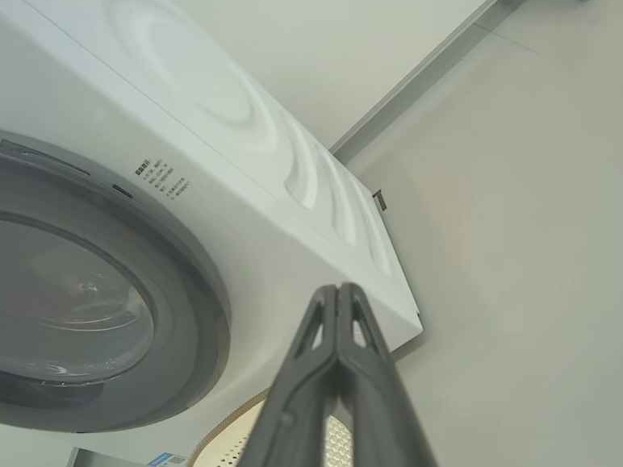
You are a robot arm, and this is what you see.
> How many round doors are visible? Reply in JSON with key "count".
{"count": 1}
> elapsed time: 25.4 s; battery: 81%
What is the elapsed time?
25.4 s
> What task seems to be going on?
It looks like a laundry task, with the gripper near an appliance and a perforated container.
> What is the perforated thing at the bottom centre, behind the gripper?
It is a cream-coloured, rounded object with many small holes, like a laundry basket.
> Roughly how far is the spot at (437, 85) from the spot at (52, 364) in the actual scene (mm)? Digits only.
994
